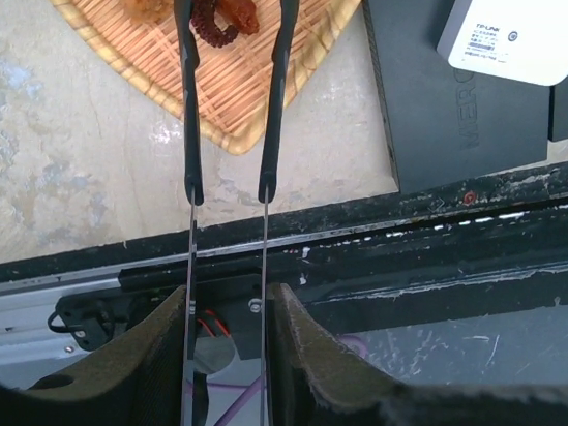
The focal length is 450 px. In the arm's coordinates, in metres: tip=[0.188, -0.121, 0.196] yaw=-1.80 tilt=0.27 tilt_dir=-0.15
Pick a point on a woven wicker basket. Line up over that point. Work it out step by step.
Woven wicker basket: at (138, 49)
Where the gripper would land: (249, 121)
Error right in the picture ≈ -0.069 m
Error up in the picture ≈ 0.038 m
Picture right, in the arm's axes = (cos(yaw), sin(yaw)) = (cos(-1.80), sin(-1.80)) = (-0.227, -0.974)
Picture up, in the arm's axes = (-sin(yaw), cos(yaw)) = (0.974, -0.227)
Move = error right * picture right + error up * picture up = -0.069 * (-0.227, -0.974) + 0.038 * (0.974, -0.227) = (0.053, 0.059) m
Goal = tip + move = (0.188, -0.121) + (0.053, 0.059) = (0.241, -0.062) m
Length of the move = sqrt(0.053^2 + 0.059^2) = 0.079 m
Lined up already (within 0.02 m)? 0.079 >= 0.02, so no
